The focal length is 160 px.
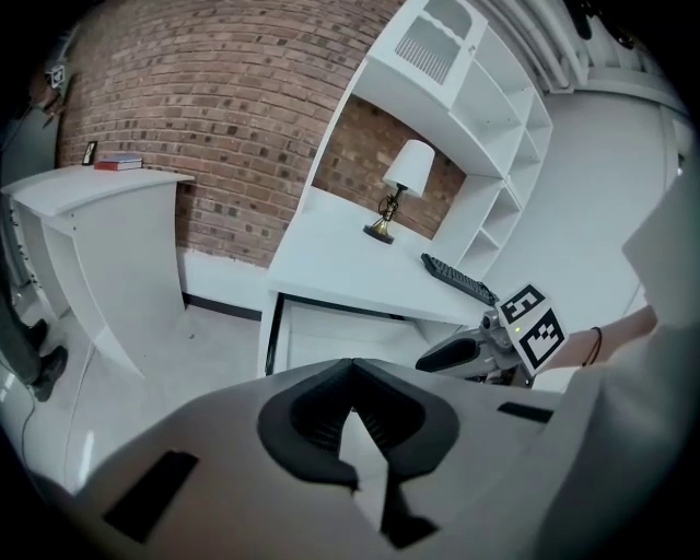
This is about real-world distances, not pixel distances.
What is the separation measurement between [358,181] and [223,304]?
3.398 ft

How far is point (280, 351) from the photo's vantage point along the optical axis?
0.772ft

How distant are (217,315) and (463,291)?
129.8 centimetres

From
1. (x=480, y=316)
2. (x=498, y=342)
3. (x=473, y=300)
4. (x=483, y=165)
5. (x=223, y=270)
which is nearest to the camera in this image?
(x=498, y=342)

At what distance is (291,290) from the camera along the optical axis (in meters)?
0.172

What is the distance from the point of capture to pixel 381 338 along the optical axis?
16.36 inches

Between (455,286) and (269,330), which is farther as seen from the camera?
(455,286)

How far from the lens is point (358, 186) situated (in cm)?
71.8

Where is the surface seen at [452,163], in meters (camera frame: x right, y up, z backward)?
(0.563, 0.640, -0.715)

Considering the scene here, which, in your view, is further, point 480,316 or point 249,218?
point 249,218

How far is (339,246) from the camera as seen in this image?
1.126ft

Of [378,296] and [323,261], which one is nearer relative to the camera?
[378,296]

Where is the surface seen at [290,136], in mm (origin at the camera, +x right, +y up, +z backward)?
(-250, 602, -542)

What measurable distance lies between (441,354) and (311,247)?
0.900 feet

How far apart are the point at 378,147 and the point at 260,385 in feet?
2.896

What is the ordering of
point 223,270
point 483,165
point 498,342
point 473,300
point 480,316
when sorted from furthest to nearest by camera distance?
point 223,270, point 483,165, point 473,300, point 480,316, point 498,342

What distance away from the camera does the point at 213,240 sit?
2.279ft

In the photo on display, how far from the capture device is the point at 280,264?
0.190 meters

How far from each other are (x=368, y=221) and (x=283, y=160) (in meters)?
0.464

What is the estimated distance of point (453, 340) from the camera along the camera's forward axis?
0.732 feet

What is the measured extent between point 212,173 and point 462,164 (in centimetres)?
117.7

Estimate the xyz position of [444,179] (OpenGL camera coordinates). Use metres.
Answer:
(0.525, 0.554, -0.765)

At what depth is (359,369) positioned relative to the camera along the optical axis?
9.5 cm
